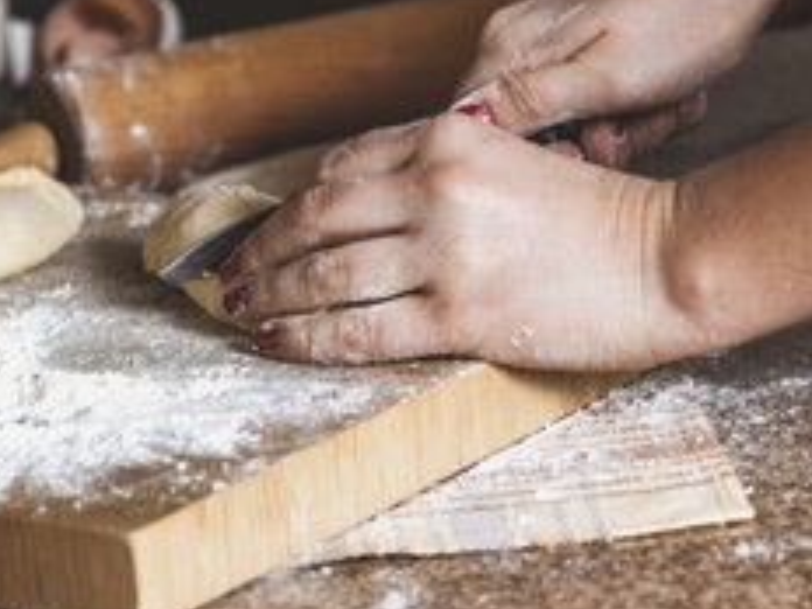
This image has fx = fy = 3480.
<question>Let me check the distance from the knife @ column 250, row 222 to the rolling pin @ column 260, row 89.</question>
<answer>197 millimeters</answer>
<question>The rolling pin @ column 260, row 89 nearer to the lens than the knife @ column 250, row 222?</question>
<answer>no</answer>
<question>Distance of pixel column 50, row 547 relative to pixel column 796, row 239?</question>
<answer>239 millimeters</answer>
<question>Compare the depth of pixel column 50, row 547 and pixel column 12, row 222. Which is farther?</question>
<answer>pixel column 12, row 222</answer>
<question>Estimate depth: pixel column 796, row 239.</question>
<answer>1035 millimeters</answer>
